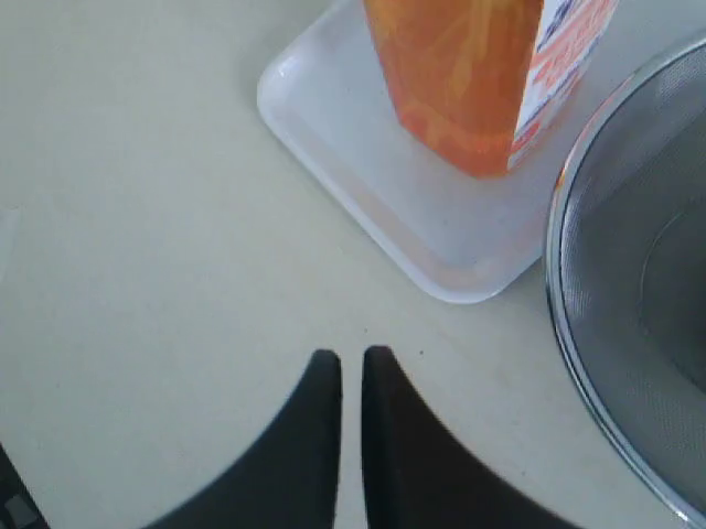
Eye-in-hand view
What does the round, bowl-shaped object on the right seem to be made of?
Metal mesh
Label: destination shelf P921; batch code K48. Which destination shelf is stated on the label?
The destination shelf stated on the label is P921.
Depth reading at the point at (475, 77) in centimeters? Just the number.
18.8
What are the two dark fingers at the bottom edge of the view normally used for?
They are normally used to grasp and hold objects.
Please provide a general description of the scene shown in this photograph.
The photograph shows a pale, cream-coloured surface with a white tray near the top, on which an orange container with a printed white side is placed. A round mesh strainer with a shiny rim is partly visible on the right. Two dark gripper fingers extend into view from the bottom edge, with nothing held between them.
